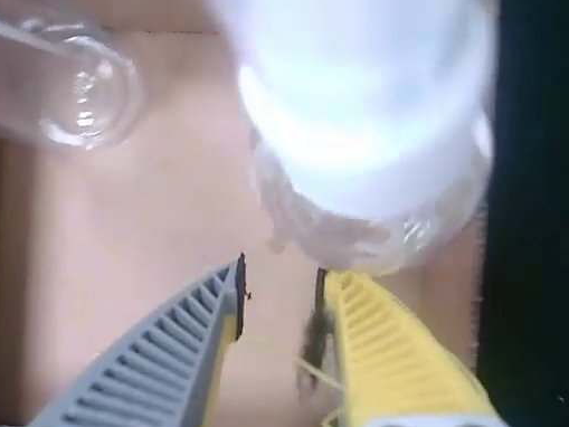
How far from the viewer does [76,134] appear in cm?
18.2

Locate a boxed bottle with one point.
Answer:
(371, 227)

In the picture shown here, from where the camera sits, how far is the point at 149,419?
0.082m

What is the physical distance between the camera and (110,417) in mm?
81

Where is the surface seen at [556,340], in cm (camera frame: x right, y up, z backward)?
(8.7, -4.1, -16.2)

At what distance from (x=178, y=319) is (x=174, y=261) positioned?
0.073 meters

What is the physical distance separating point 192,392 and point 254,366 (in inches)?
3.46

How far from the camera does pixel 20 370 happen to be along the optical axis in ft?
0.609

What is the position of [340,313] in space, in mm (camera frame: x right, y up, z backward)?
(12, -22, -111)

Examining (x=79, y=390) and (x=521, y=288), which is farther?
(x=521, y=288)

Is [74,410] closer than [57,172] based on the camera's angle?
Yes

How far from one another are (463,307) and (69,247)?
134 mm

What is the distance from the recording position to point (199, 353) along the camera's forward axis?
0.322 feet

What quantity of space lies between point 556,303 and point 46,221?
0.577 ft

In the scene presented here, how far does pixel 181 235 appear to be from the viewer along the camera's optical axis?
17.9 cm

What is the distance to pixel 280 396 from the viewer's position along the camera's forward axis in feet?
0.570

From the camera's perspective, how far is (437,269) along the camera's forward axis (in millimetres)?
153
